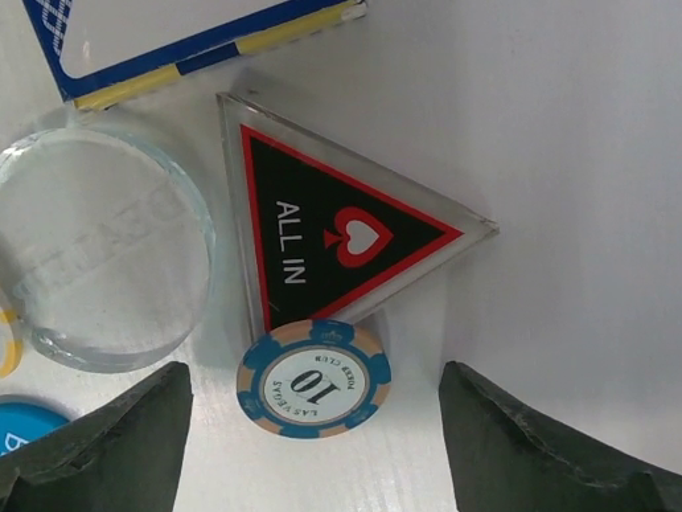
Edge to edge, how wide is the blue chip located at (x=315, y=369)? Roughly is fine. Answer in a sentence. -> A gripper closing on the blue chip located at (x=315, y=369) needs an opening of about 4 cm.
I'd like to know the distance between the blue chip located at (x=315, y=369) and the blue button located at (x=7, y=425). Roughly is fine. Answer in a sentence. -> Between the blue chip located at (x=315, y=369) and the blue button located at (x=7, y=425), the distance is 10 cm.
